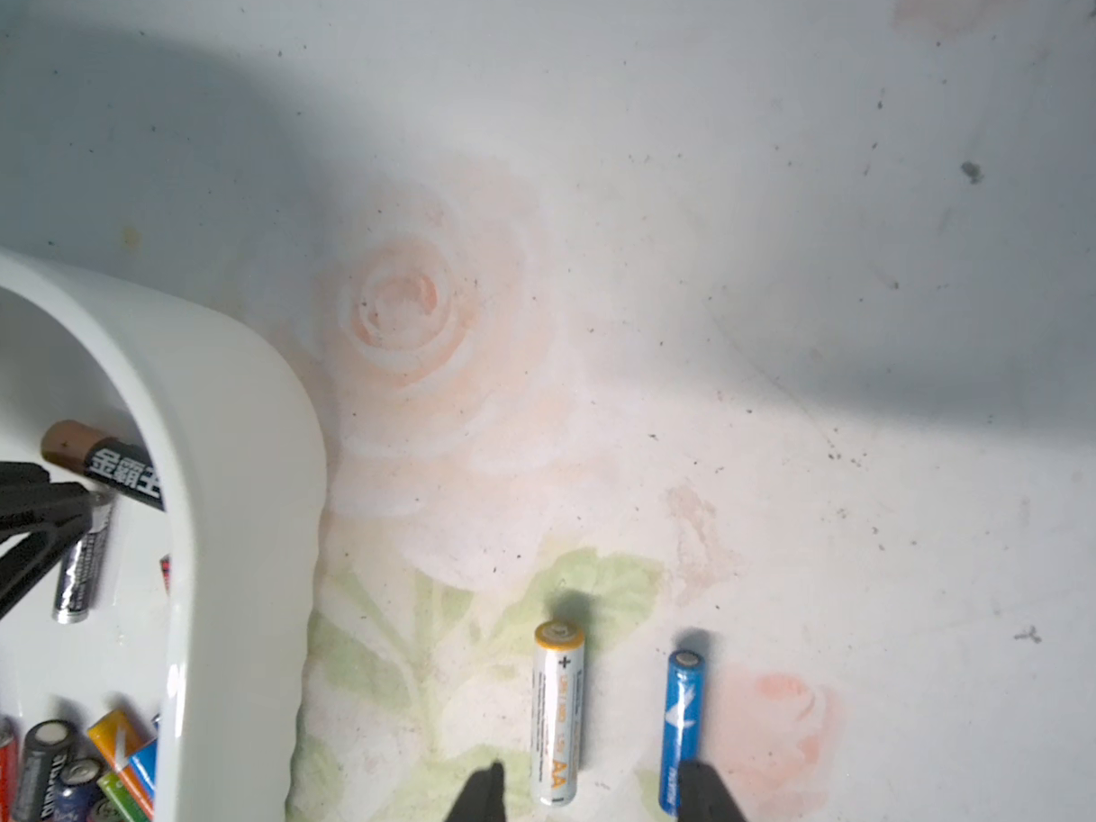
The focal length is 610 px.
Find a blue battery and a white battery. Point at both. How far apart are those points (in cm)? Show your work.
Blue battery: at (682, 728), depth ≈ 16.8 cm
White battery: at (560, 708), depth ≈ 17.0 cm
Difference in the image plane ≈ 3.4 cm
Depth difference = 17.0 - 16.8 = 0.2 cm
Total distance = sqrt(difference in the image plane^2 + depth difference^2) = sqrt(3.4^2 + 0.2^2) = 3.4 cm
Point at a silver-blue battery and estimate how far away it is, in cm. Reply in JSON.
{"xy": [83, 568], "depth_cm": 20.7}
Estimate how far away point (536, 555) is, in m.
0.177
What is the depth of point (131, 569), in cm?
20.5
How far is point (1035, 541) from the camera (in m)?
0.151
